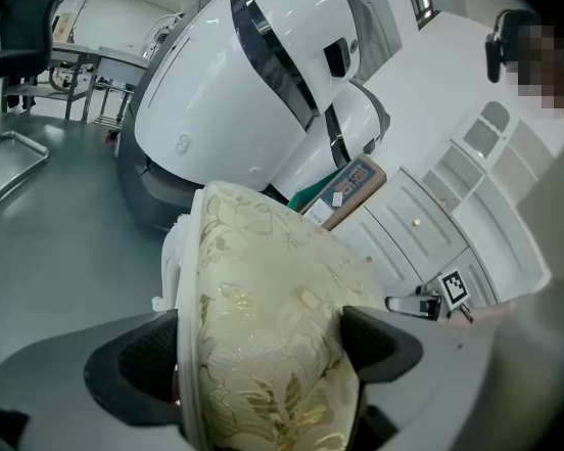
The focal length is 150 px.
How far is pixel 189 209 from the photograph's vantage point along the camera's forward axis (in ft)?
1.337

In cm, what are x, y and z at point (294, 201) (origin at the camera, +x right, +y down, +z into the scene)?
(6.8, -12.4, 81.2)

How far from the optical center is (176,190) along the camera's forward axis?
37.7 centimetres

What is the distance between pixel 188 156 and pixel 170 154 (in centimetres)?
5.2

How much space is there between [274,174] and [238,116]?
0.393 metres

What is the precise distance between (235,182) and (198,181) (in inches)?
5.41

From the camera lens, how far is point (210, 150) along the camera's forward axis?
365mm

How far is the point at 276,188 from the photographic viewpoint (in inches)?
35.61

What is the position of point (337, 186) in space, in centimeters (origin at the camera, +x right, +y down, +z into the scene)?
(25.2, -17.5, 67.9)

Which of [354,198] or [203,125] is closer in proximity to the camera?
[203,125]

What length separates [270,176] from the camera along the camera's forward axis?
2.229 feet

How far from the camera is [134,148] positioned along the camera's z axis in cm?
33.0

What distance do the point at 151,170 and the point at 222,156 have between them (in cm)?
21.9

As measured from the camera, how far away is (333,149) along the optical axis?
78.8cm

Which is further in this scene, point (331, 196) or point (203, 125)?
point (331, 196)

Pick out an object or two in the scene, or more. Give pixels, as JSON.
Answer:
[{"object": "padded seat", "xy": [265, 327]}]

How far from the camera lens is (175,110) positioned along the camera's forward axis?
0.903ft

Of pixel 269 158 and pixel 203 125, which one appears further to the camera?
pixel 269 158
